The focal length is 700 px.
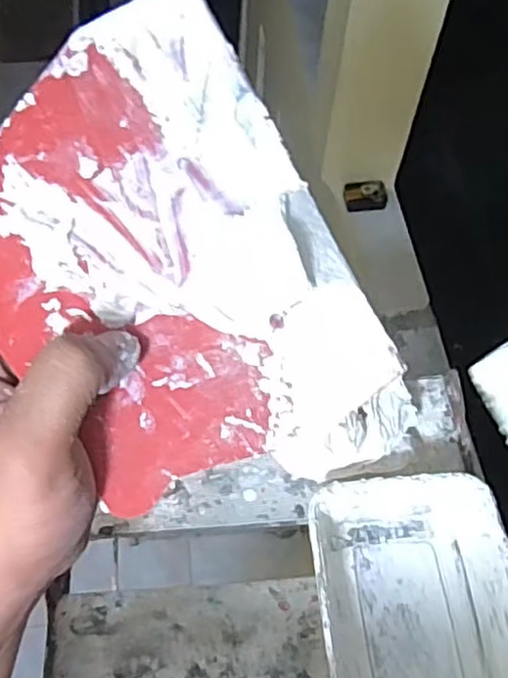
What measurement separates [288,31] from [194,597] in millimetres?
2241

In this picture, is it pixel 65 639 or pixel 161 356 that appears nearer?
pixel 161 356

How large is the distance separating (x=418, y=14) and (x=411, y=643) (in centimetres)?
125.7

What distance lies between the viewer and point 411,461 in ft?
1.620

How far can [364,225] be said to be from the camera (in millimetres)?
1663

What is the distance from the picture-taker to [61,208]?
247 mm

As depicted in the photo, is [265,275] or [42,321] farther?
[265,275]

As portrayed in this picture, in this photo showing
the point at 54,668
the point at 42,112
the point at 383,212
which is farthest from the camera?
the point at 383,212

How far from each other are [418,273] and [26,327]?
1432 millimetres

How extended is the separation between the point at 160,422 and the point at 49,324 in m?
0.053

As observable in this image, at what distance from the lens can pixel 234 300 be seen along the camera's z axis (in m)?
0.268

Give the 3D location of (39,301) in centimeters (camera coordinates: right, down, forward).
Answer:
(-7.5, -1.3, 24.5)

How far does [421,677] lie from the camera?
1.384 feet

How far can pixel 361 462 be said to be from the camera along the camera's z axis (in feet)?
1.537

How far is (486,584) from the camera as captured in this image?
0.433 metres

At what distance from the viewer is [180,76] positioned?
0.264 m

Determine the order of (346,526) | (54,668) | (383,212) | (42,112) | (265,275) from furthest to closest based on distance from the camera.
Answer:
(383,212), (346,526), (54,668), (265,275), (42,112)

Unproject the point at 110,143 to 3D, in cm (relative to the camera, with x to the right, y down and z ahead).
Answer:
(-5.1, -6.9, 25.3)

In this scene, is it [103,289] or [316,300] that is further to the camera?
[316,300]

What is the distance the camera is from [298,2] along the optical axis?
7.559ft

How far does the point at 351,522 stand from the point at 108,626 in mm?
174

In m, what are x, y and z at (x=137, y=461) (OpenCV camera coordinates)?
(-0.043, 0.045, 0.257)

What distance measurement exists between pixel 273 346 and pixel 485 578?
25.8cm
